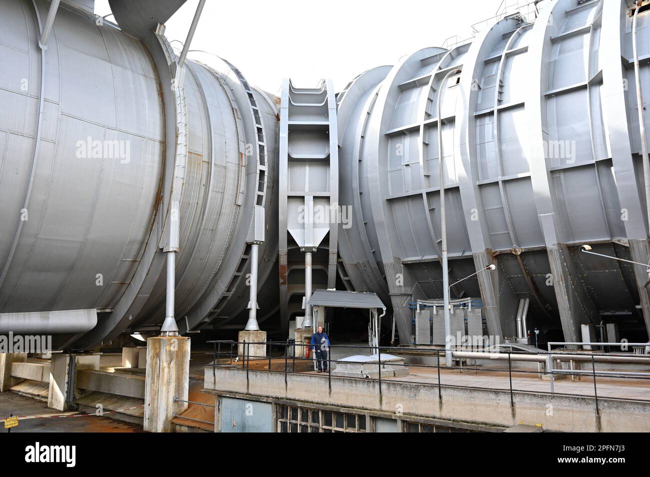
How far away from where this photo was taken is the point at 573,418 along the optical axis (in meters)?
8.84

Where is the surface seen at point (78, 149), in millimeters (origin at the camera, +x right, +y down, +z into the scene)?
(-6781, -2458, 14305)

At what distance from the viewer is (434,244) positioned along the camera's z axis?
71.5 ft

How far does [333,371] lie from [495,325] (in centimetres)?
872

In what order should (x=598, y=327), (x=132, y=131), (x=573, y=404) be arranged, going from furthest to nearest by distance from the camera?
(x=598, y=327) → (x=132, y=131) → (x=573, y=404)

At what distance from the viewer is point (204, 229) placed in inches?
762

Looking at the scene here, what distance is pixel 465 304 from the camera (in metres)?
21.1

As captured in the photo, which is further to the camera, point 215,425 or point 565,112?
point 565,112

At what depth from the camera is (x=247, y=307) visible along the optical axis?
22.1 m

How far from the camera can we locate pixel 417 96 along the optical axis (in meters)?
23.5

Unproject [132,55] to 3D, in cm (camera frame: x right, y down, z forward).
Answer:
(-619, -587, 1669)

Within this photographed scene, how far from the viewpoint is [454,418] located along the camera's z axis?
33.5 ft

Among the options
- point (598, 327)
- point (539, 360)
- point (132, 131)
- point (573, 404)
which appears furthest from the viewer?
point (598, 327)

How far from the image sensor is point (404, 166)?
22469 millimetres

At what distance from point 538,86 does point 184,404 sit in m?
16.1

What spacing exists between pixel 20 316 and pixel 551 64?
19.8 meters

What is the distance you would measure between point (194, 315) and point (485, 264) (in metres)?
12.0

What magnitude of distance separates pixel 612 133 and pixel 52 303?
1814cm

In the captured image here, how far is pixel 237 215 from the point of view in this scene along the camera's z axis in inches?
814

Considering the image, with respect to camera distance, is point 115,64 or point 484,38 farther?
point 484,38

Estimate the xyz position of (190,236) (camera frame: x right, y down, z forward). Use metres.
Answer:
(-4.87, -0.06, 18.77)

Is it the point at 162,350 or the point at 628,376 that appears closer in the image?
the point at 628,376

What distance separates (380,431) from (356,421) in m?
0.60
